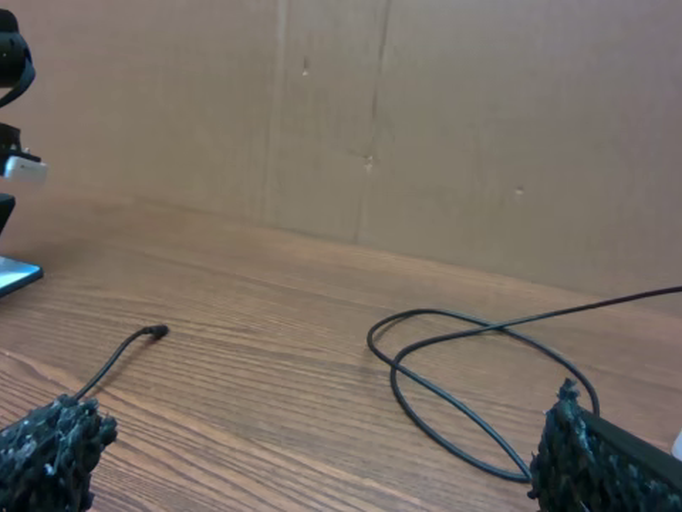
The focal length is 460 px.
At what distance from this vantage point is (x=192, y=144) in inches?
27.16

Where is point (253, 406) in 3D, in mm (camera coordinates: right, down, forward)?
(-68, 116, 355)

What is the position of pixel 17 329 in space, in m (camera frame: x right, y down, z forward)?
(-0.296, 0.067, 0.409)

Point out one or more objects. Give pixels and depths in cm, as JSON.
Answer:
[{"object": "brown cardboard wall", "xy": [442, 128], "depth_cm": 57.9}]

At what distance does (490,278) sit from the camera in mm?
607

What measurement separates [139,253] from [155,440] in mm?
311

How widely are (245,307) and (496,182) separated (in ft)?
1.126

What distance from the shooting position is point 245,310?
1.565ft

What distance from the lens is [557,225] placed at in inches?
22.77

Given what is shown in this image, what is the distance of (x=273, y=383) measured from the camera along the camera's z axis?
0.382m

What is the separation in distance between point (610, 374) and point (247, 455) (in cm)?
34.2

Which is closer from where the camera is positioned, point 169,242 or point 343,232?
point 169,242

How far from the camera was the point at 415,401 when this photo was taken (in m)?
0.379

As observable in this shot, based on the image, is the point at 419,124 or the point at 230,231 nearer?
the point at 419,124

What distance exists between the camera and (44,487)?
7.8 centimetres

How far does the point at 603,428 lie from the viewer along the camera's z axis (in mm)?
79

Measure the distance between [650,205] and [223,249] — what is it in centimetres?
51.8

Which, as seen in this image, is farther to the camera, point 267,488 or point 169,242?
point 169,242
